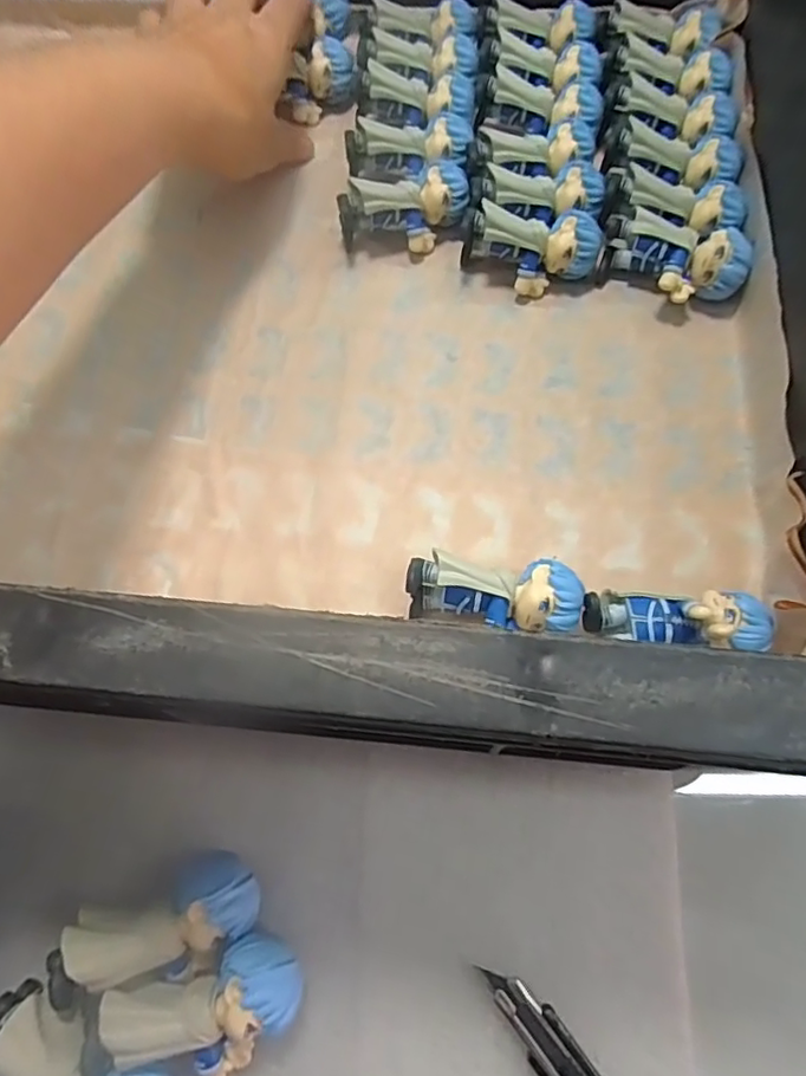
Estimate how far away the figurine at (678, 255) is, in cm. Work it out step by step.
Opposite edges: (607, 241), (751, 272)
Real size: about 6.6 cm
Size in the image = sqrt((751 - 607)^2 + (272 - 241)^2) = 147 px
Focal length: about 660 px
Distance from the camera = focal length * real size / size in the image = 660 * 6.6 / 147 = 29.6 cm
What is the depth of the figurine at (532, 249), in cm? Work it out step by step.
Opposite edges: (462, 249), (605, 249)
Real size: about 6.5 cm
Size in the image = 605 - 462 = 143 px
Distance from the camera = focal length * real size / size in the image = 660 * 6.5 / 143 = 30.0 cm
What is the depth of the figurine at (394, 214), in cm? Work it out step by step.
Opposite edges: (337, 203), (469, 203)
Real size: about 6.3 cm
Size in the image = 469 - 337 = 132 px
Distance from the camera = focal length * real size / size in the image = 660 * 6.3 / 132 = 31.5 cm
